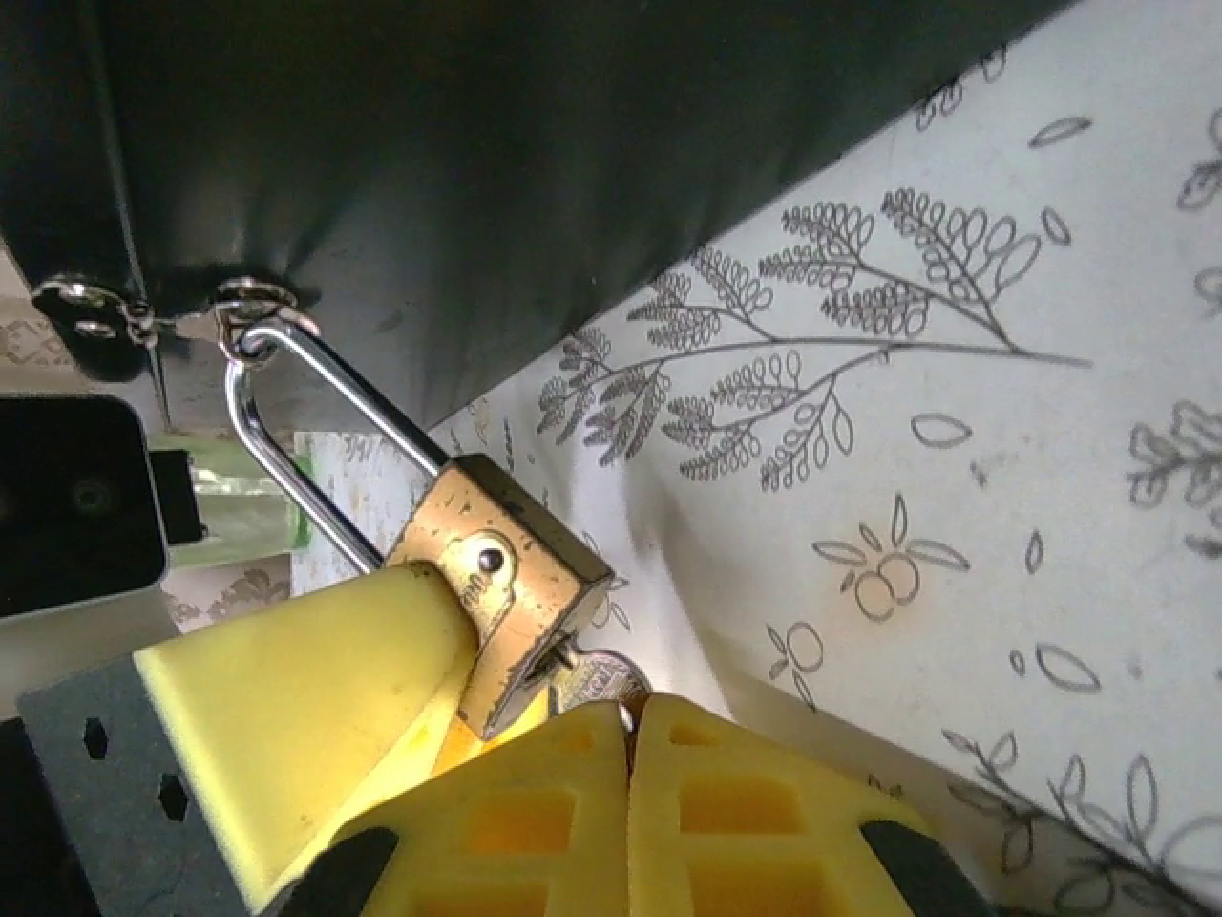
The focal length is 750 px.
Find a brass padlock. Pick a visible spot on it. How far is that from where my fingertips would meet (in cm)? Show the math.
Where the fingertips would meet: at (625, 742), depth ≈ 9.3 cm
Brass padlock: at (527, 581), depth ≈ 9.2 cm
Ahead = object depth − fingertip depth = 9.2 − 9.3 = -0.1 cm
Right of the fingertips ≈ -1.2 cm
Down from the fingertips ≈ -2.0 cm
Total distance = √(ahead² + right² + down²) = √((-0.1)² + (-1.2)² + (-2.0)²) = 2.3 cm
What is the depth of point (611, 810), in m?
0.066
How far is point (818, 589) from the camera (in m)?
0.086
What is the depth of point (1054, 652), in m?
0.062
